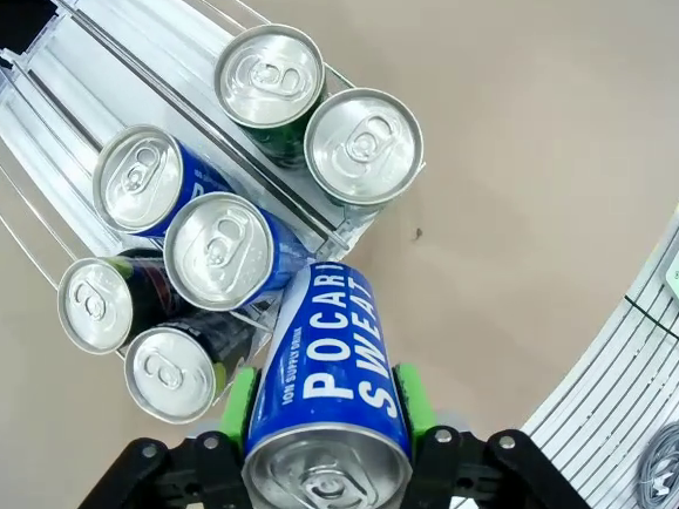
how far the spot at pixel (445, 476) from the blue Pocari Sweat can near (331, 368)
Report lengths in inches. Around 1.8 in.
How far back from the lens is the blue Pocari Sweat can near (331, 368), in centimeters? Around 11.9 cm.
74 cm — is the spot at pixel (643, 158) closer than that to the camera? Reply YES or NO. YES.
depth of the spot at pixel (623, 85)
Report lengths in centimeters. Around 32.2 cm.
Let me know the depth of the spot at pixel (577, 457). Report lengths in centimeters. Around 47.2 cm.
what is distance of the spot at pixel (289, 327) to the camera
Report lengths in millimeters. Around 151 mm.
